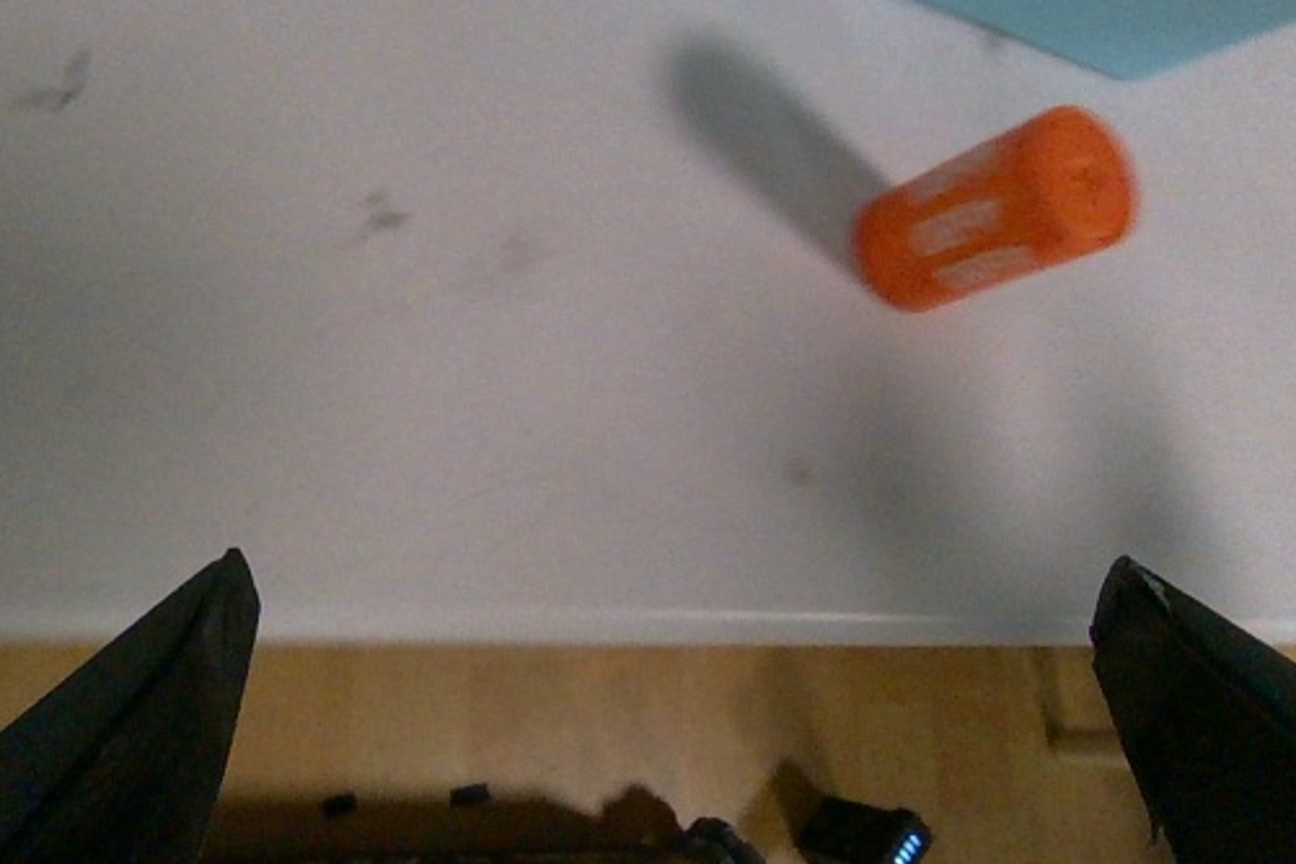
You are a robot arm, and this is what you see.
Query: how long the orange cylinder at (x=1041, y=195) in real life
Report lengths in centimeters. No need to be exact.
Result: Looks like 9 cm.
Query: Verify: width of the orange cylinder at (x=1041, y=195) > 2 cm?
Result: Yes.
